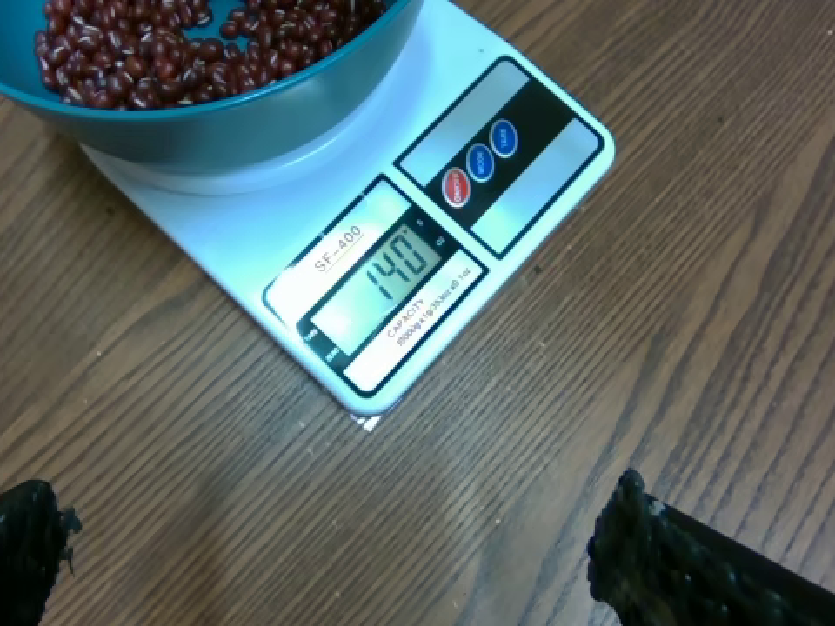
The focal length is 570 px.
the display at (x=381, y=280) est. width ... 21 millimeters.
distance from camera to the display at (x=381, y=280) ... 212 millimeters.
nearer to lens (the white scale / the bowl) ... The bowl.
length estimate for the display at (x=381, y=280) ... 51 millimeters.
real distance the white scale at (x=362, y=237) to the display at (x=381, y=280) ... 18 millimeters.
